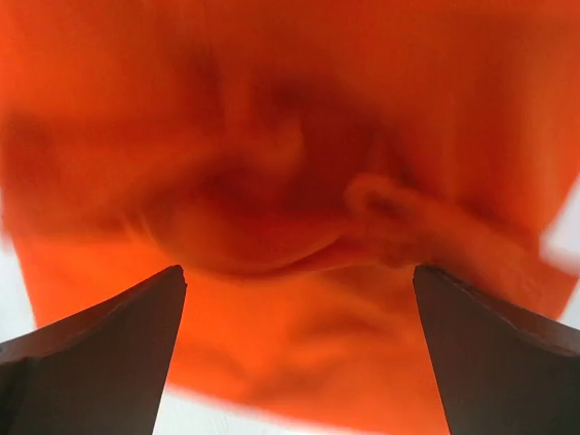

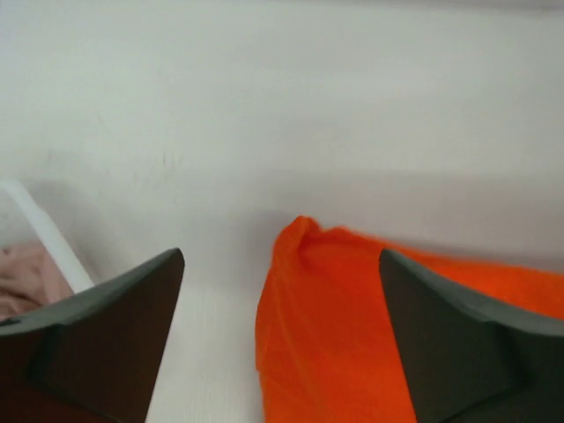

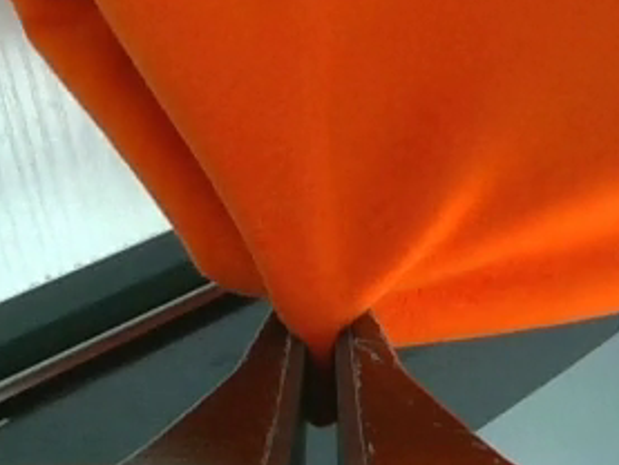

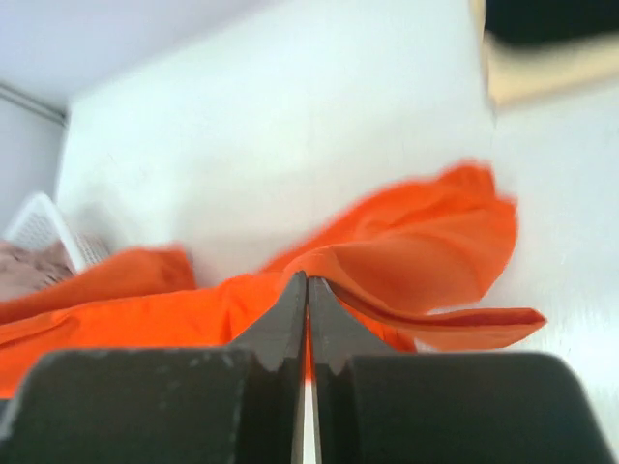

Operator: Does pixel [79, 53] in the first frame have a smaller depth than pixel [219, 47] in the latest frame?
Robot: yes
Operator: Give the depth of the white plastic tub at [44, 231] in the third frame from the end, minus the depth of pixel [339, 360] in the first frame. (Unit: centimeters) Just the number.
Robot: 10.4
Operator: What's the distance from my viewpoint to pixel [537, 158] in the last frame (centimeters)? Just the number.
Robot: 35.6
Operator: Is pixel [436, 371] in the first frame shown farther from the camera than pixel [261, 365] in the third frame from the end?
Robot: no
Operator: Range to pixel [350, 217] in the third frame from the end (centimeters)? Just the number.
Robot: 38.9
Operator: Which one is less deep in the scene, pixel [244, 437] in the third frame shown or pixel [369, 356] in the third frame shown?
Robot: pixel [244, 437] in the third frame shown
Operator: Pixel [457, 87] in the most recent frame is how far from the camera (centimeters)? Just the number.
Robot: 40.9
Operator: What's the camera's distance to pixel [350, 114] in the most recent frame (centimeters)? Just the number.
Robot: 46.7
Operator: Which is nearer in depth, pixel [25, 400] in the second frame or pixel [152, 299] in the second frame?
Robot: pixel [25, 400] in the second frame
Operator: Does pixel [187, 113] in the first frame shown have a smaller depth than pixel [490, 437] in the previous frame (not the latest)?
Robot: yes
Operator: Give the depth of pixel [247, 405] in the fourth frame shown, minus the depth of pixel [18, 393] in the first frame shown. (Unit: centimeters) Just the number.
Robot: -2.9
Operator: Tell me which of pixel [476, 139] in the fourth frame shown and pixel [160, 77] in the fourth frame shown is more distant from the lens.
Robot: pixel [160, 77] in the fourth frame shown
